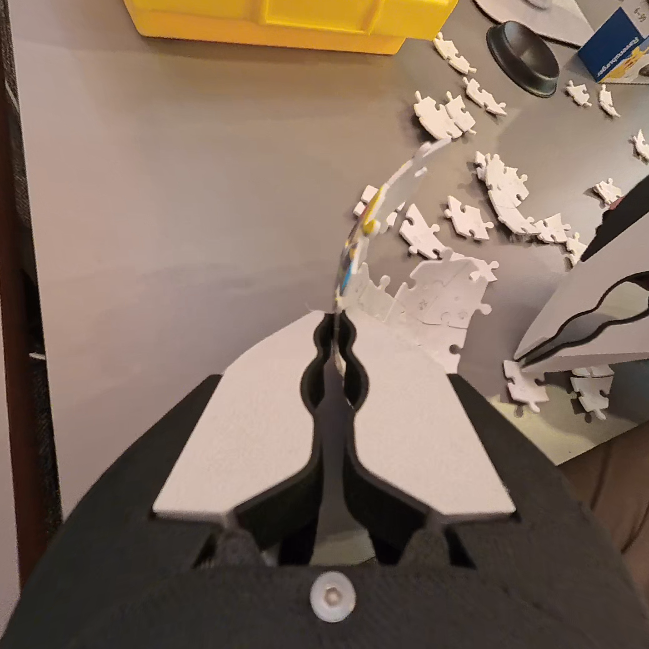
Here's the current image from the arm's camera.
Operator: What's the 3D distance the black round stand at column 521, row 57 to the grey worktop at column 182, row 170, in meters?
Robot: ~0.356 meters
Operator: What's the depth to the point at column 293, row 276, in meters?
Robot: ~0.189 meters
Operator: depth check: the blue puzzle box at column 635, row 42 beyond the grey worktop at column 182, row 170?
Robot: Yes
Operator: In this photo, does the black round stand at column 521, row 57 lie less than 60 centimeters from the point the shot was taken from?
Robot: Yes
